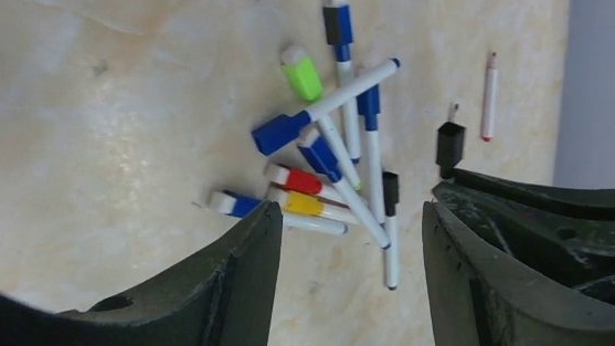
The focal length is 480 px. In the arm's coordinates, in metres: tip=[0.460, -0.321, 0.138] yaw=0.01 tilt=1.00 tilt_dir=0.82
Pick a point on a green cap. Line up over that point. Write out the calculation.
Green cap: pixel (298, 66)
Where the gripper would land: (170, 153)
Gap right in the image ≈ 0.071 m
Gap up in the image ≈ 0.039 m
Image right, in the arm's axes = (cos(yaw), sin(yaw)) = (cos(0.01), sin(0.01)) = (1.000, 0.010)
Image up, in the arm's axes = (-sin(yaw), cos(yaw)) = (-0.010, 1.000)
Move = gap right × image right + gap up × image up = 0.071 × (1.000, 0.010) + 0.039 × (-0.010, 1.000) = (0.071, 0.040) m
Target = tip + move = (0.460, -0.321) + (0.071, 0.040) = (0.531, -0.281) m
Length of the move = √(0.071² + 0.040²) = 0.081 m
Lined up to begin with (within 0.02 m)? 0.081 ≥ 0.02, so no
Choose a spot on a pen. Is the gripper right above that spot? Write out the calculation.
Pen: pixel (311, 143)
Where the gripper would land: (170, 153)
Gap right in the image ≈ 0.084 m
Gap up in the image ≈ -0.006 m (measured parallel to the ground, though from here the point appears above the landing spot)
Image right, in the arm's axes = (cos(yaw), sin(yaw)) = (cos(0.01), sin(0.01)) = (1.000, 0.010)
Image up, in the arm's axes = (-sin(yaw), cos(yaw)) = (-0.010, 1.000)
Move = gap right × image right + gap up × image up = 0.084 × (1.000, 0.010) + (-0.006) × (-0.010, 1.000) = (0.084, -0.005) m
Target = tip + move = (0.460, -0.321) + (0.084, -0.005) = (0.544, -0.326) m
Length of the move = √(0.084² + (-0.005)²) = 0.084 m
Lined up (within 0.02 m)? 0.084 ≥ 0.02, so no
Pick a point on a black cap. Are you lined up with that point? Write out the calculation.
Black cap: pixel (389, 177)
Where the gripper would land: (170, 153)
Gap right in the image ≈ 0.165 m
Gap up in the image ≈ -0.045 m
Image right, in the arm's axes = (cos(yaw), sin(yaw)) = (cos(0.01), sin(0.01)) = (1.000, 0.010)
Image up, in the arm's axes = (-sin(yaw), cos(yaw)) = (-0.010, 1.000)
Move = gap right × image right + gap up × image up = 0.165 × (1.000, 0.010) + (-0.045) × (-0.010, 1.000) = (0.165, -0.043) m
Target = tip + move = (0.460, -0.321) + (0.165, -0.043) = (0.625, -0.364) m
Length of the move = √(0.165² + (-0.043)²) = 0.171 m
Lined up (within 0.02 m)? 0.171 ≥ 0.02, so no
